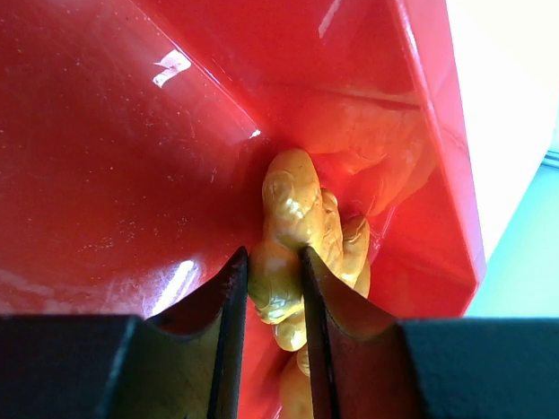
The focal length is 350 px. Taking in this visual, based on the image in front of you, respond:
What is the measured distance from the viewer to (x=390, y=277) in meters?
0.260

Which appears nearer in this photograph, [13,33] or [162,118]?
[13,33]

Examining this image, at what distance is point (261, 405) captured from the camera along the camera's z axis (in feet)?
0.765

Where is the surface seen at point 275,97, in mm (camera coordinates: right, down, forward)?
(-2, -37, 117)

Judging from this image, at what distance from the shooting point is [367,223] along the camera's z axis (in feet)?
0.655

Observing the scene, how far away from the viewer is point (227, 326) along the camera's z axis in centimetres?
8.7

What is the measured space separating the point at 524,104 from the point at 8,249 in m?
0.571

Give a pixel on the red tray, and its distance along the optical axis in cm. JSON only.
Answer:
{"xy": [124, 156], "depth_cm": 10.2}

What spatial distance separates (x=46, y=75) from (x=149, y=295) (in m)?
0.080

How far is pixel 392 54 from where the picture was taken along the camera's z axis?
79mm

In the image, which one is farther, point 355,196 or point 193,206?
point 355,196

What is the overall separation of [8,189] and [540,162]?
95.0 centimetres

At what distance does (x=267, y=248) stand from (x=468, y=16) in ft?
0.759

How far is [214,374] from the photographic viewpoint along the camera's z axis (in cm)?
7.2

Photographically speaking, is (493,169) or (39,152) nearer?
(39,152)

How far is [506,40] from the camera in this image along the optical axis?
325 millimetres

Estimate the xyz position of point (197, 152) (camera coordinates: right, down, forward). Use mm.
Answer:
(-28, -20, 121)

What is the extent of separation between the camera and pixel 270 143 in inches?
5.76

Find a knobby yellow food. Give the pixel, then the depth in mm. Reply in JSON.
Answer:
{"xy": [294, 205], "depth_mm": 135}
